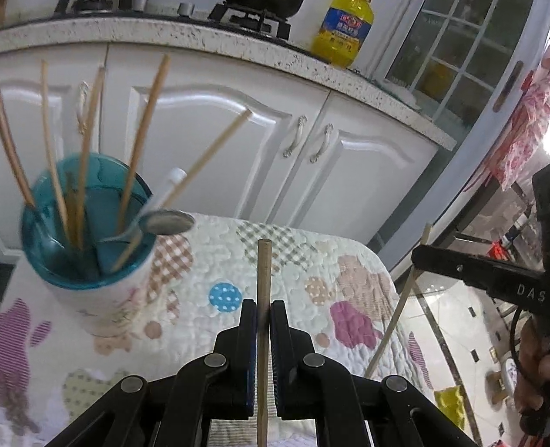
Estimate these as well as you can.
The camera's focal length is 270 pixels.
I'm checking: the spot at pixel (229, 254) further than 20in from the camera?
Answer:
no
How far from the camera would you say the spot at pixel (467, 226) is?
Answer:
That's 35.1in.
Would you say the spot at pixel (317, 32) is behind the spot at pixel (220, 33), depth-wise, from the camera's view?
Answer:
yes
